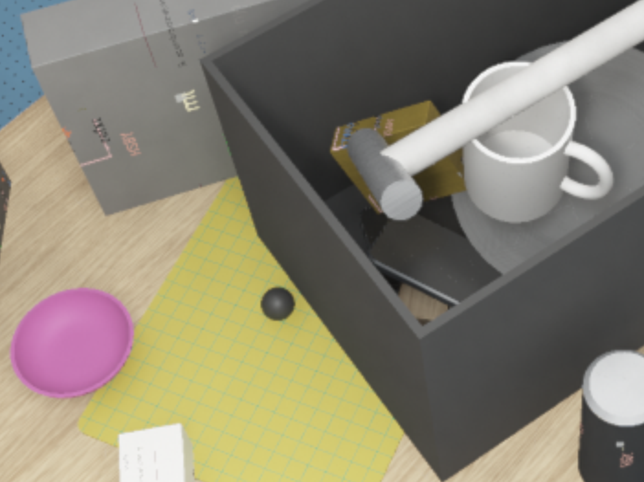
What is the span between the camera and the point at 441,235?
3.315ft

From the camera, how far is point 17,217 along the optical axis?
1.128 metres

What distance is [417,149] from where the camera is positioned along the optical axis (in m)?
0.878

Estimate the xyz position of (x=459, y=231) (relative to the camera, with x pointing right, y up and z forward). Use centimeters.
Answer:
(10.8, 0.7, 104.7)

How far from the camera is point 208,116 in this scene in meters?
1.045

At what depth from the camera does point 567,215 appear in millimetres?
1005

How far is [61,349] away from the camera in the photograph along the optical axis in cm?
104.8

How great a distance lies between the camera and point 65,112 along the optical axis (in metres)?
1.000

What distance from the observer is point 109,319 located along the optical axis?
1051mm

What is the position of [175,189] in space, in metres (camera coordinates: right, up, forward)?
(-0.118, 0.042, 1.109)
